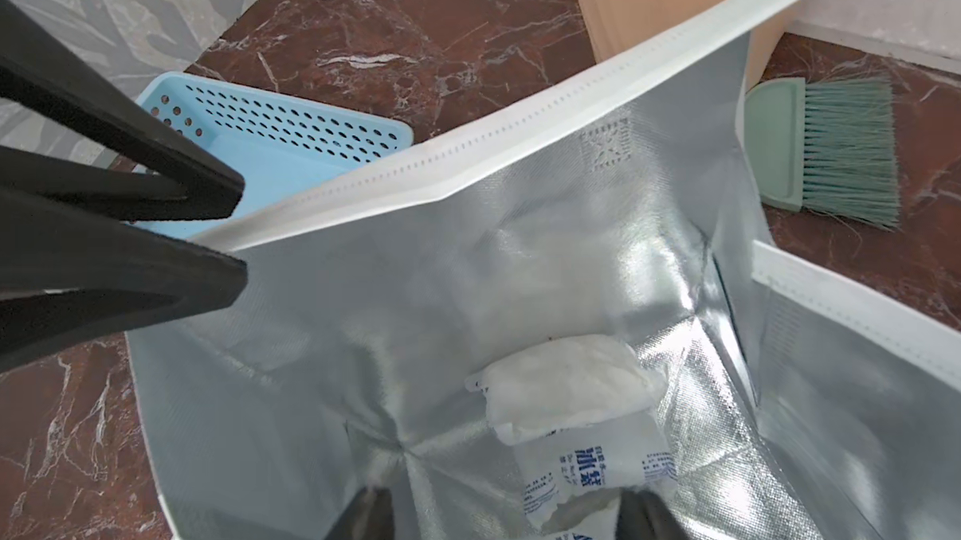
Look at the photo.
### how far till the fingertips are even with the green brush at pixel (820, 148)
approx. 33.7 cm

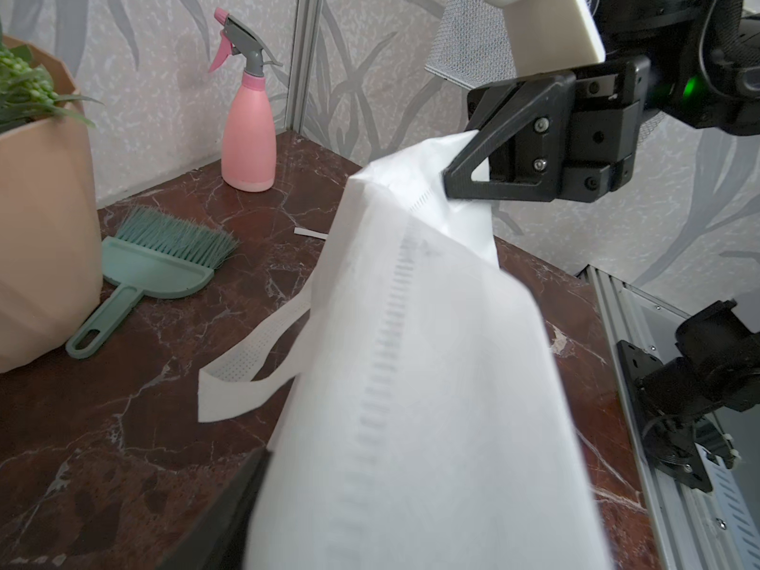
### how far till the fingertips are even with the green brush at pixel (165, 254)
approx. 28.1 cm

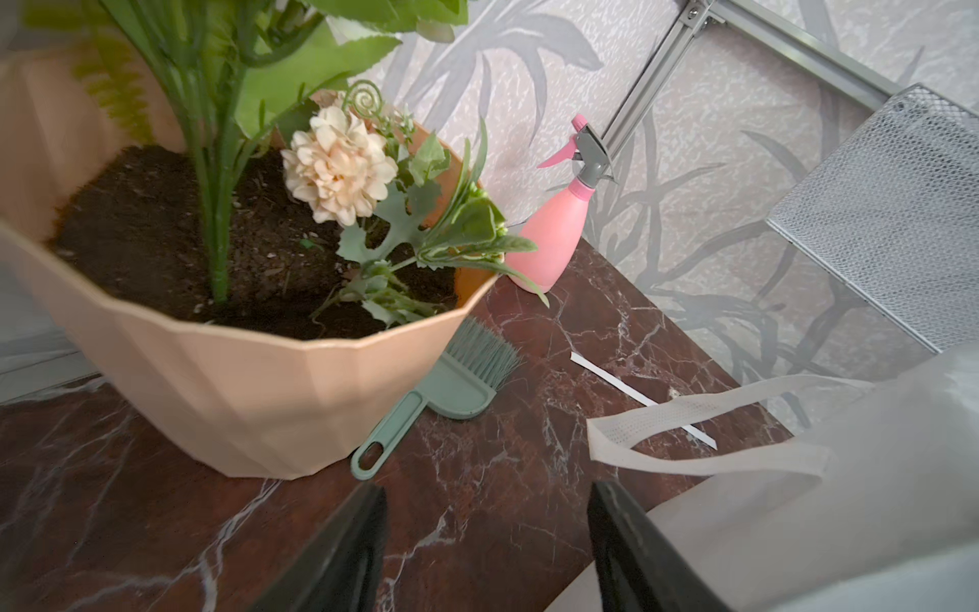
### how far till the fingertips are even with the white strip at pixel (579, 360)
approx. 30.6 cm

